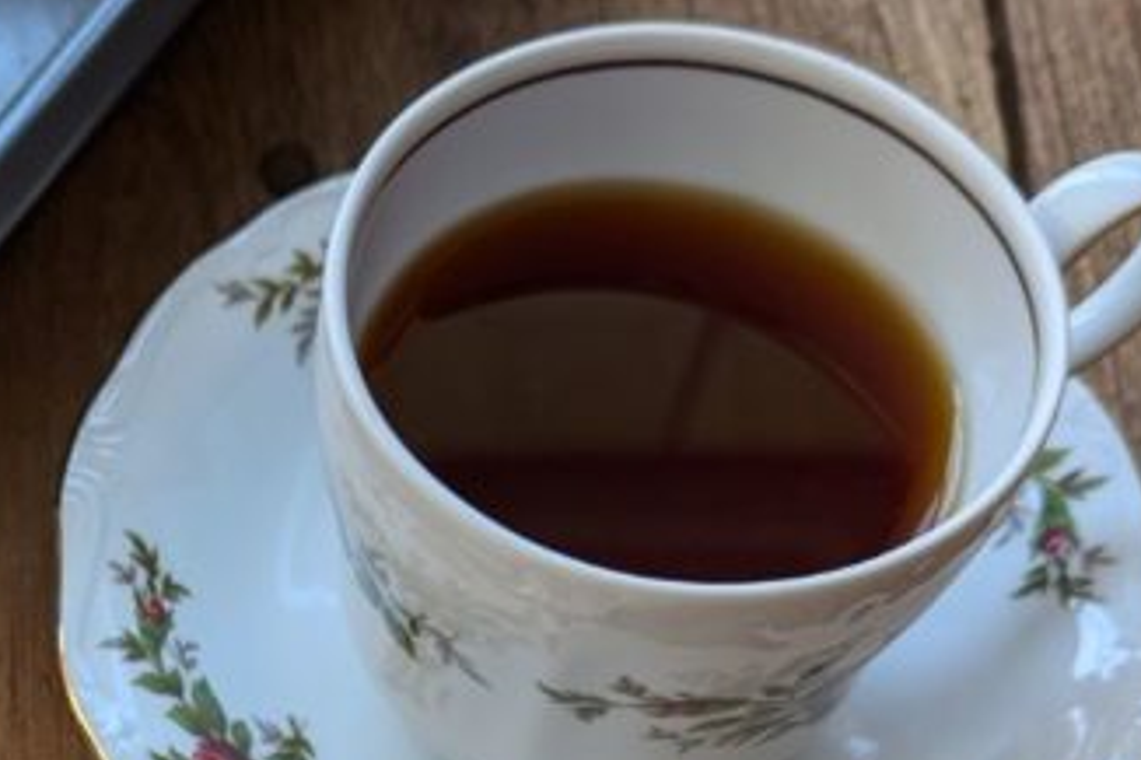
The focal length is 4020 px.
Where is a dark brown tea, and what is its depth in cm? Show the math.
Pixel: (663, 380)
Endpoints: (369, 316), (950, 446)
Size in pixels = sqrt((950 - 369)^2 + (446 - 316)^2) = 595 px
Actual size ≈ 7.3 cm
Distance from the camera = focal length * actual size / size in pixels = 4020 * 7.3 / 595 = 49.3 cm
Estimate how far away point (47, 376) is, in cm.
56.2
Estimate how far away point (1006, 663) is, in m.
0.508
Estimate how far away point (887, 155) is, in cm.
48.8
